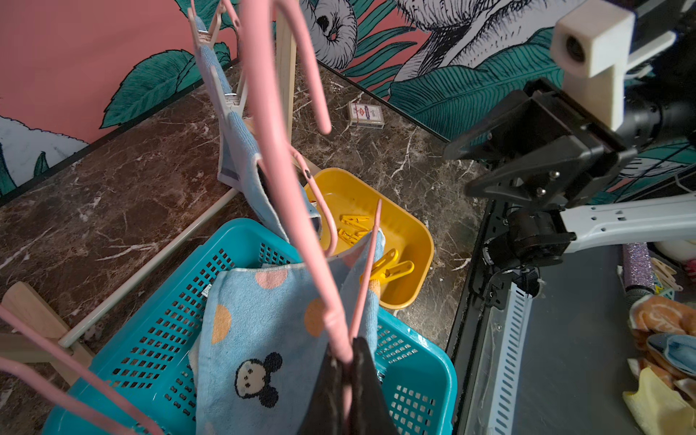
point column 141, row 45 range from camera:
46.3 cm.
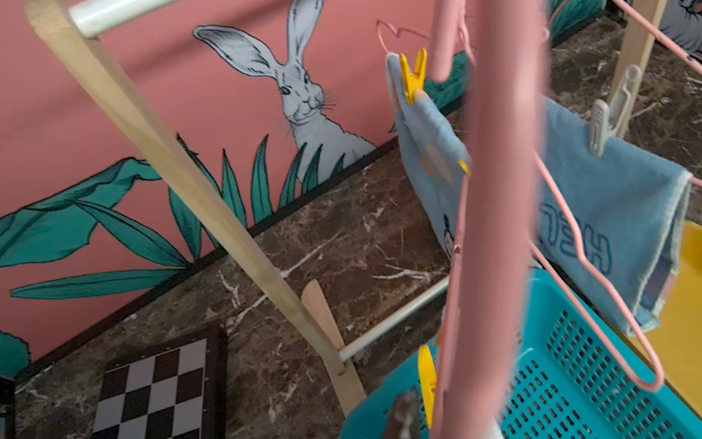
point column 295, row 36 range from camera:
56.8 cm.
